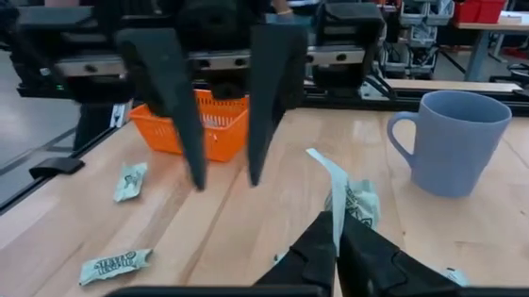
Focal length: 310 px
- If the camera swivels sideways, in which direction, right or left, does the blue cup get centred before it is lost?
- Right.
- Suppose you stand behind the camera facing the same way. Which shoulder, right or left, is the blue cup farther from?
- Left.
